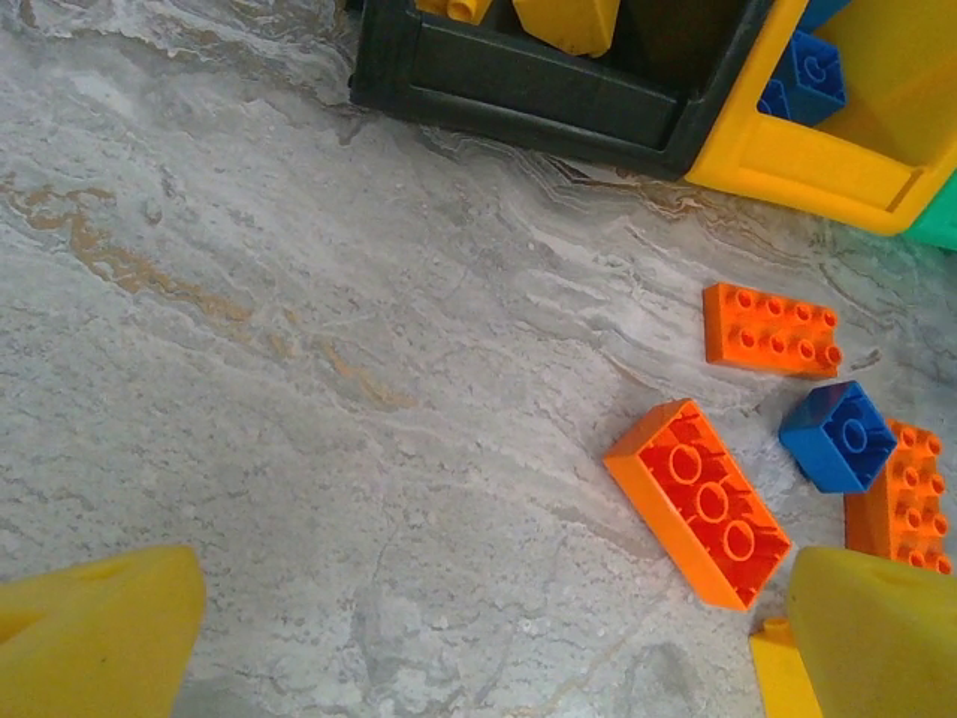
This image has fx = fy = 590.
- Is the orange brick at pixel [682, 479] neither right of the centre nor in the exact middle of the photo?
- no
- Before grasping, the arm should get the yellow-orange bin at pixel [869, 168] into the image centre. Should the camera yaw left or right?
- right
